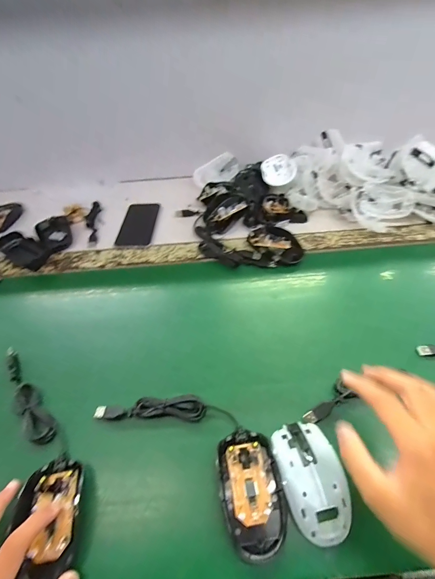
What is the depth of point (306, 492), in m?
0.269
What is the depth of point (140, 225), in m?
0.561
